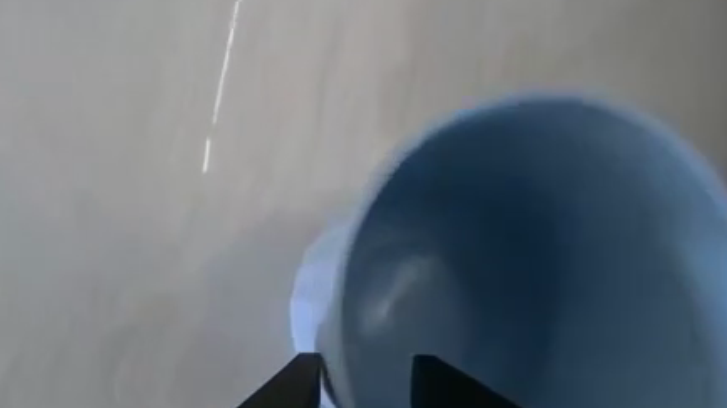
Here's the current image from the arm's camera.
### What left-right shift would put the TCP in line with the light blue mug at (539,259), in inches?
2.0 in to the right

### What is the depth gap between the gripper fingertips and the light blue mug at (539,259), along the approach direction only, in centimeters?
4.7 cm

